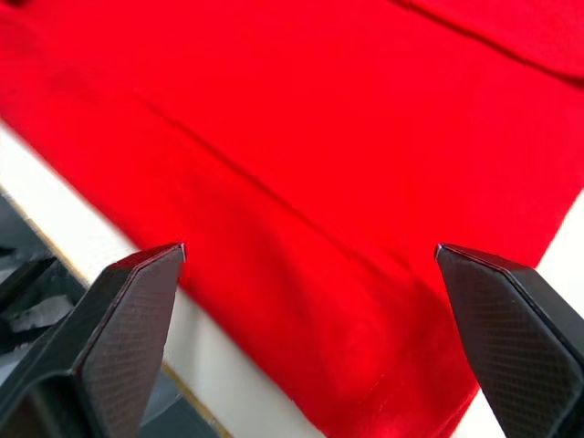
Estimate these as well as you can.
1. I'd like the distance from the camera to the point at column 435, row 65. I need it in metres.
0.163
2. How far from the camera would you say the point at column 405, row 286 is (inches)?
4.7
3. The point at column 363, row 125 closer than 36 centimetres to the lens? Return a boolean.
True
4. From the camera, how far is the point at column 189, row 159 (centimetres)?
15.5
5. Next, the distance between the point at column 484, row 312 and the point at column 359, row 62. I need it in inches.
5.0
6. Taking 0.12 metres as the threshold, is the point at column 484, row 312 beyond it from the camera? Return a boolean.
False
